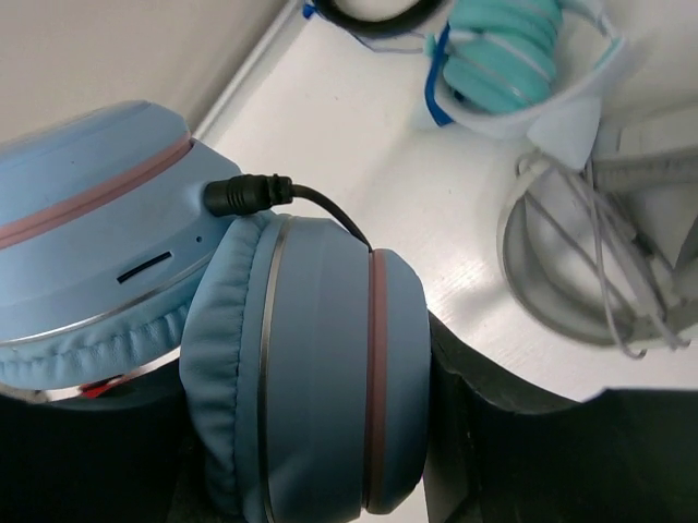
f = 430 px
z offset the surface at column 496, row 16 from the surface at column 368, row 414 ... 22 centimetres
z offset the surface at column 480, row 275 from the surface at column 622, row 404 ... 37 centimetres
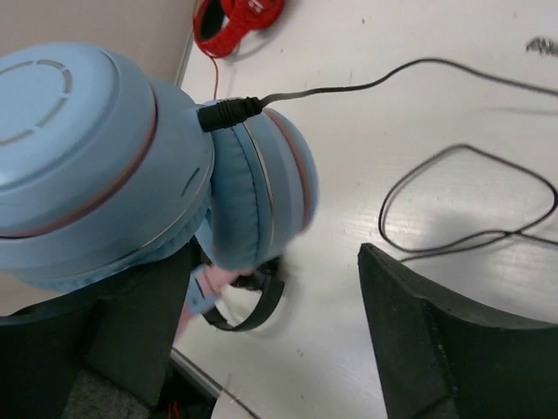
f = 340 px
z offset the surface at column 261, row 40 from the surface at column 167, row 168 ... 38 centimetres
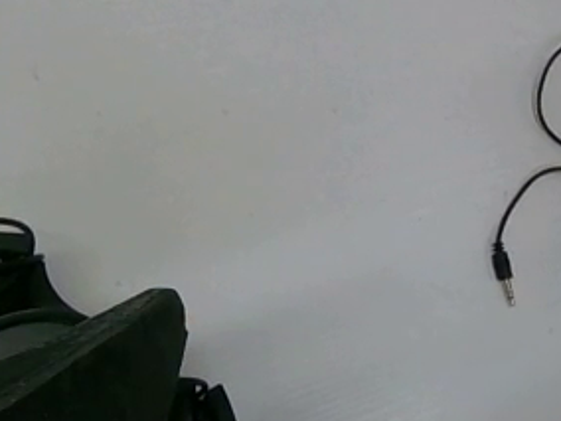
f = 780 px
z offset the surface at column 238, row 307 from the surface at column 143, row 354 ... 21 centimetres
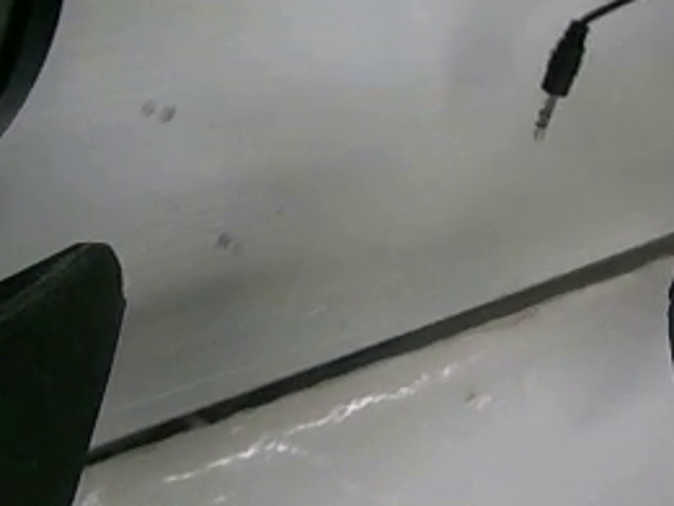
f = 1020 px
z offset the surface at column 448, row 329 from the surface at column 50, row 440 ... 21 centimetres
